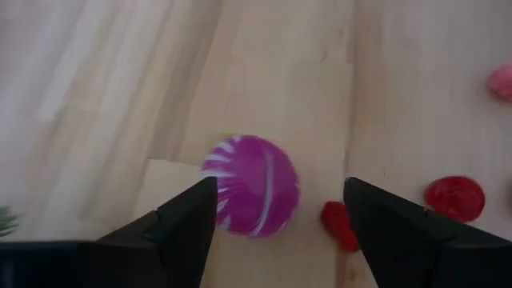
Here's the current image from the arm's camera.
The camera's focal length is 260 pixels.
Input: gripper to the purple striped ball at (252, 186): go left or go right?
Output: Left
